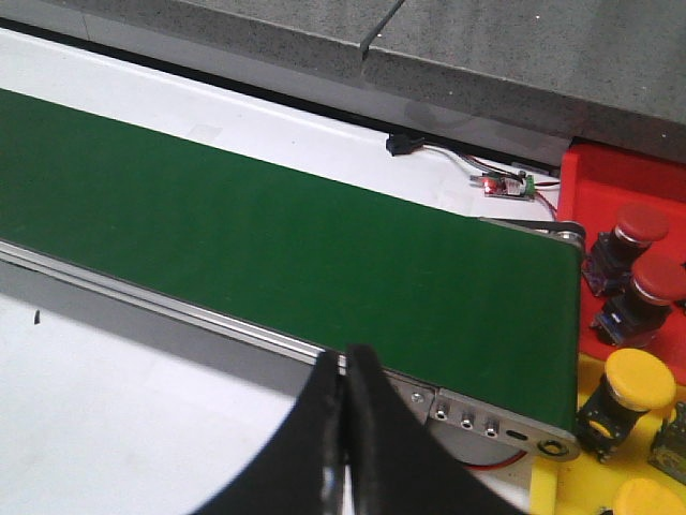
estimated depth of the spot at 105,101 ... 60 cm
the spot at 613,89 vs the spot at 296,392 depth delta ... 12 cm
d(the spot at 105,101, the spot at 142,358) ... 35 cm
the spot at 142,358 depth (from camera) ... 38 cm
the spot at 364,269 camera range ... 36 cm
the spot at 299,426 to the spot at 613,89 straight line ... 52 cm
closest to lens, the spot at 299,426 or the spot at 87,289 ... the spot at 299,426
